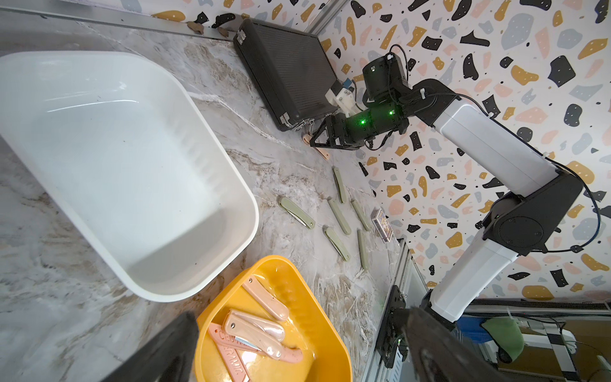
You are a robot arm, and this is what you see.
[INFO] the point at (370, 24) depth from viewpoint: 598 mm
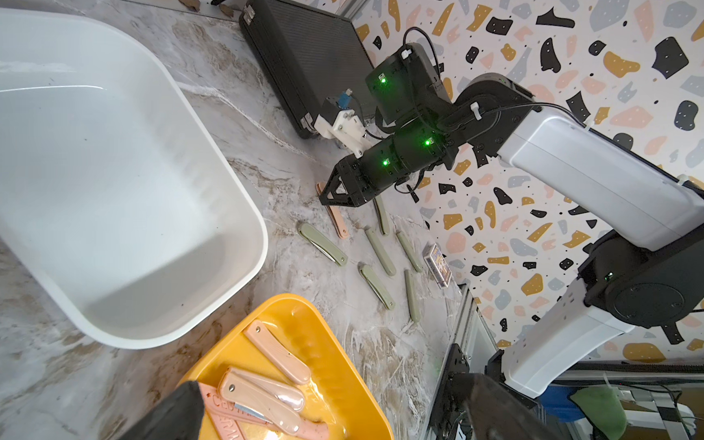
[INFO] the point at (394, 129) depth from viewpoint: 359 mm
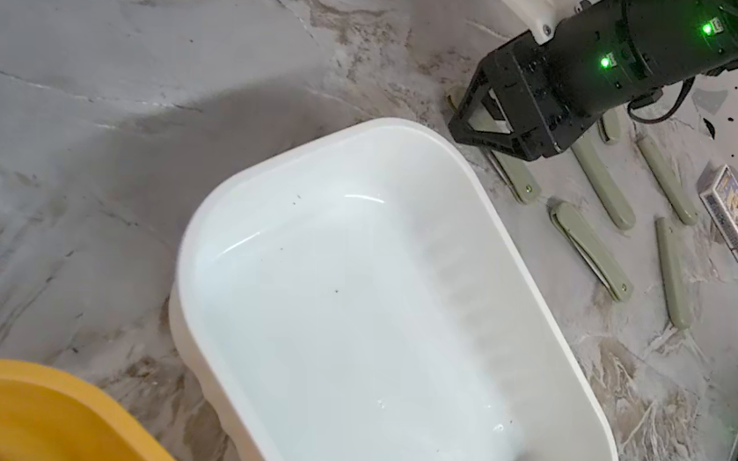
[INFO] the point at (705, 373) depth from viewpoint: 486 mm
